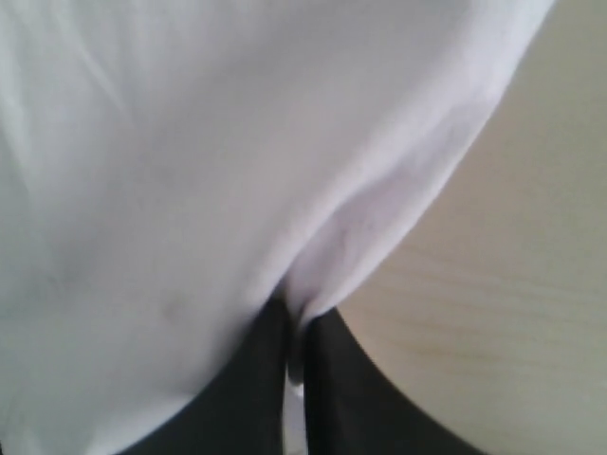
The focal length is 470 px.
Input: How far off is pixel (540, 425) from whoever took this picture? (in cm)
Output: 14.9cm.
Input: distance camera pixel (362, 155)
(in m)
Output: 0.106m.
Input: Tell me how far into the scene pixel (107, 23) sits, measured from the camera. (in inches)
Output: 4.1in.
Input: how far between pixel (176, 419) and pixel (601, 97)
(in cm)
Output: 9.6cm.
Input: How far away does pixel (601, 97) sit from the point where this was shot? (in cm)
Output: 9.3cm.
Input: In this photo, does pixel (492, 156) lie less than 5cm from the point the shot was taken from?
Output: Nope.
